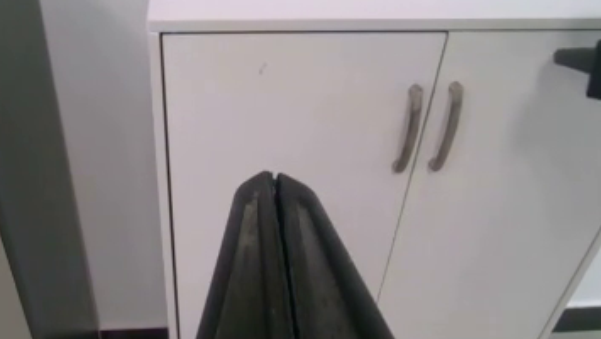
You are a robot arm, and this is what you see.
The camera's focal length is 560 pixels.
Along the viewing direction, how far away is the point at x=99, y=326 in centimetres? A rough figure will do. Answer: approximately 104 cm
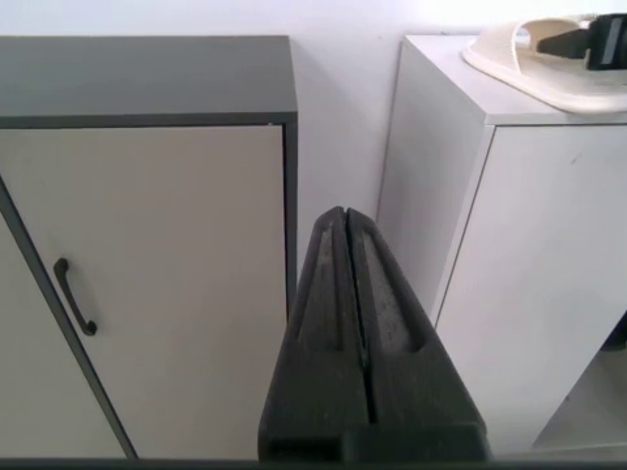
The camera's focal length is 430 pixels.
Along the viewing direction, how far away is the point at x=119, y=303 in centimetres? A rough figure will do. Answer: approximately 46 cm
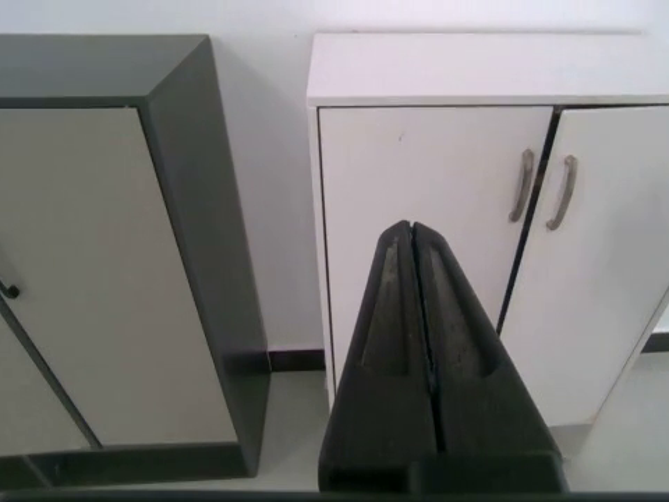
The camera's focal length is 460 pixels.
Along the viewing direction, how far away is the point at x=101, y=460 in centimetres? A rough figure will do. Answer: approximately 96 cm
